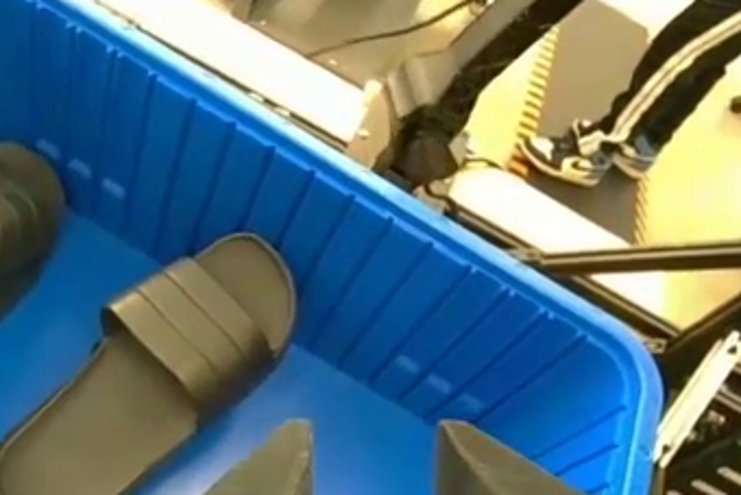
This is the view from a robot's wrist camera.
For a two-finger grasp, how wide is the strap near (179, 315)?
0.068 meters.
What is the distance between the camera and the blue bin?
0.557 meters.
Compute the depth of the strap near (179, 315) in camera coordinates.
0.473 meters.
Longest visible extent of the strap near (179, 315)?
0.101 meters.
